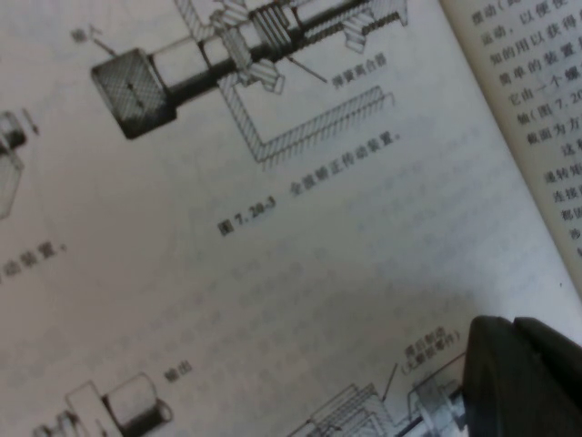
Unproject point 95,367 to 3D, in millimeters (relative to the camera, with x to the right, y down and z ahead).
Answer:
(-37, 27, 106)

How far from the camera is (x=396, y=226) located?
126 mm

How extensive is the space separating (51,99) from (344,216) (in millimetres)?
64

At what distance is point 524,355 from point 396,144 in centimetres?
5.5

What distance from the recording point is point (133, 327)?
0.355 ft

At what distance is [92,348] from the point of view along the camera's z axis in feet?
0.347

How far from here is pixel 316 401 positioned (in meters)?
0.118

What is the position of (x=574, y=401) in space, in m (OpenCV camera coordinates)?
(0.042, 0.026, 0.081)

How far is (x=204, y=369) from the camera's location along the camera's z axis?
112mm

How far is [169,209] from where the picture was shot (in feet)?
0.366

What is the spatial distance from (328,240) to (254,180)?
2.1 cm

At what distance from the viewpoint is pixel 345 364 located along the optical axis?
0.395ft

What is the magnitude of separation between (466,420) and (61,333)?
0.267ft

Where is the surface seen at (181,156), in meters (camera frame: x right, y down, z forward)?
(-0.022, -0.014, 0.113)

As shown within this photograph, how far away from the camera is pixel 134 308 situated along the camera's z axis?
0.355 feet

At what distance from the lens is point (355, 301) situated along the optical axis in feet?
0.400

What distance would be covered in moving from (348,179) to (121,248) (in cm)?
5.1

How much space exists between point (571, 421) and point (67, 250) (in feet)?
0.290
